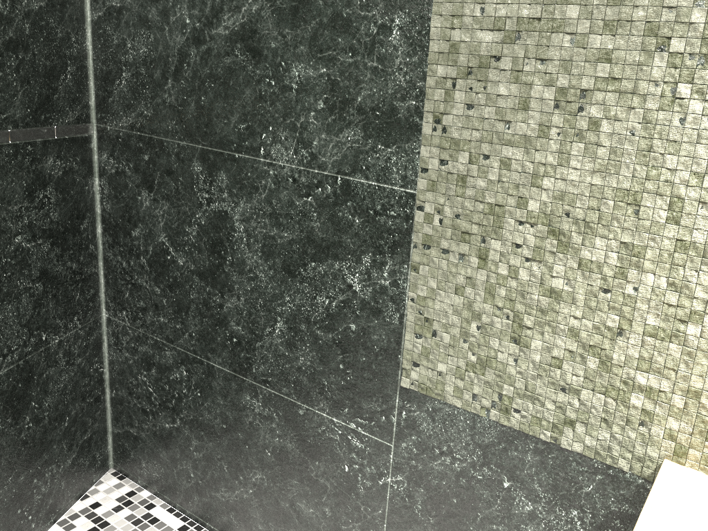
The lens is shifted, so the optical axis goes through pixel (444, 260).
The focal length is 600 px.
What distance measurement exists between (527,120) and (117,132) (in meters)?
1.15

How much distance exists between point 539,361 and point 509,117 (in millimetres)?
427

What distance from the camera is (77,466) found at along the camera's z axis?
174cm

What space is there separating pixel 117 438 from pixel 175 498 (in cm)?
29

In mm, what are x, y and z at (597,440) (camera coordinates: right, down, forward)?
(263, 310, 1046)

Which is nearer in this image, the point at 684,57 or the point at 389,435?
the point at 684,57

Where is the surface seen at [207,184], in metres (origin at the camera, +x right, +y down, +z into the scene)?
(-0.56, -0.18, 1.44)

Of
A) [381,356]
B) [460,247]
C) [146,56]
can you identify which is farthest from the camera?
[146,56]

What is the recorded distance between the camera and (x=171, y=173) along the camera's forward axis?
1497mm

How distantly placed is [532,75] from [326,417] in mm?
873

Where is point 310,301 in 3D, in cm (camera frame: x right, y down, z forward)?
(-30, 9, 134)

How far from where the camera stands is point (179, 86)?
4.67ft

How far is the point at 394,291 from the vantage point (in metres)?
1.21

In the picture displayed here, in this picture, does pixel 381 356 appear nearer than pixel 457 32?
No

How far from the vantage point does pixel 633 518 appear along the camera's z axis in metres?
1.04

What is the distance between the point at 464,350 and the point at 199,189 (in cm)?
78

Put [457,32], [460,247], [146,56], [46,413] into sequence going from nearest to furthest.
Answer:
[457,32], [460,247], [146,56], [46,413]

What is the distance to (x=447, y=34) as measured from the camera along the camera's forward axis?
1043 millimetres

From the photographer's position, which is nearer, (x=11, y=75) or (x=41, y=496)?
(x=11, y=75)

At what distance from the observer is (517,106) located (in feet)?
3.29

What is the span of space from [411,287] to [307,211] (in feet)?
0.97

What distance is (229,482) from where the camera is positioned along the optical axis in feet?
5.30

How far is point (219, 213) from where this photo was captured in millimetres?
1436
